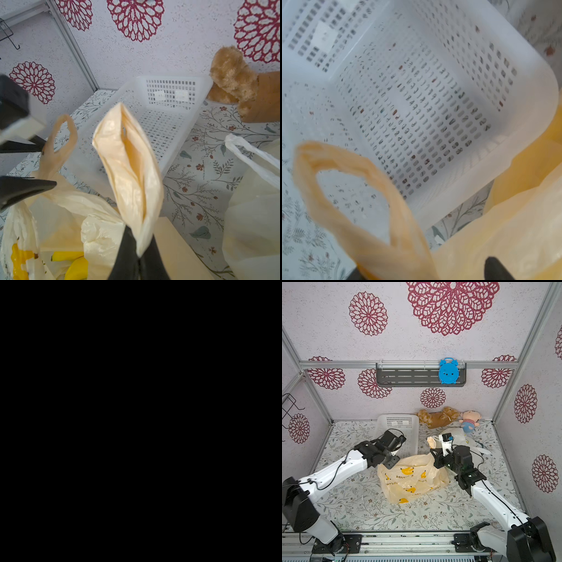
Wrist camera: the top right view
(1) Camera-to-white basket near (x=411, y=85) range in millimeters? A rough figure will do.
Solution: 288 mm
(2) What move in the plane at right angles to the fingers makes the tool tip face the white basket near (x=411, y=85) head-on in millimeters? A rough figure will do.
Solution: left 34 mm; up 59 mm
